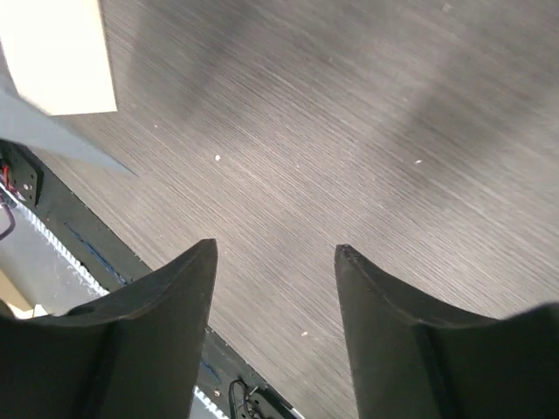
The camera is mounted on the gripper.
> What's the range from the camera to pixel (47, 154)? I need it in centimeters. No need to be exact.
Seen from the camera, pixel (47, 154) lies at a depth of 46 cm.
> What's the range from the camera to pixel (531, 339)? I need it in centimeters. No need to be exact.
Seen from the camera, pixel (531, 339) lies at a depth of 4 cm.
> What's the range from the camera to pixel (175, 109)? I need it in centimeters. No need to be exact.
Seen from the camera, pixel (175, 109) lies at a depth of 32 cm.
